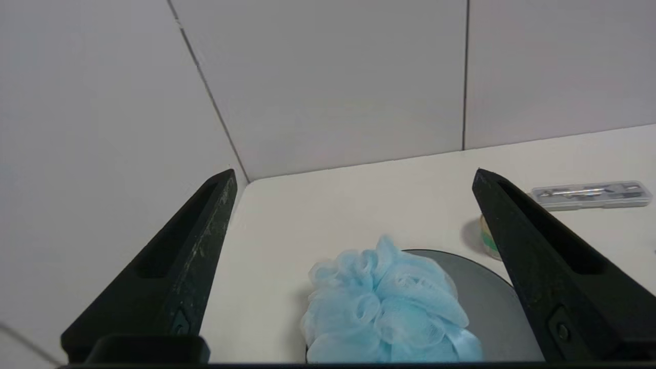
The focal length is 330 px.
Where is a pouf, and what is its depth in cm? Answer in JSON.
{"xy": [384, 308], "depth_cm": 25.5}
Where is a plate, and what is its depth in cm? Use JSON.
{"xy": [487, 302], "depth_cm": 33.8}
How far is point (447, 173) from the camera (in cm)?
53.6
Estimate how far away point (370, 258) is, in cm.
28.2
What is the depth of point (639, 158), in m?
0.469
